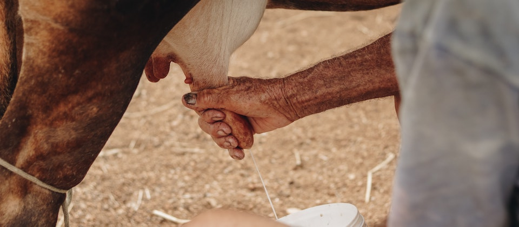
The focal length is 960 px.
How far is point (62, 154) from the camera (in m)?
1.229
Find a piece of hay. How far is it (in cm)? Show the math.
Pixel: (371, 175)
Edge pixels: (364, 201), (389, 153)
Apparent size = √((389 - 364)² + (201 - 153)²) = 54 px
Physical size ≈ 10.5 cm
Depth = focal length × physical size / apparent size = 960 × 10.5 / 54 = 186.7 cm
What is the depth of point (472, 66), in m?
0.895
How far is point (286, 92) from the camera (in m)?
1.443
